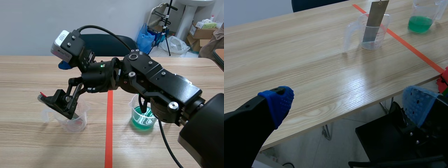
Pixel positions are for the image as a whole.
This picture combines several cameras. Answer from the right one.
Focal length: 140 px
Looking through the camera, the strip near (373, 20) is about 39 cm away.
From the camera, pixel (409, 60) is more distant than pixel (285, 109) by 30 cm.
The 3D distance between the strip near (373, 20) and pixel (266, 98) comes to 39 cm.
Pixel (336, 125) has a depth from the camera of 106 cm.
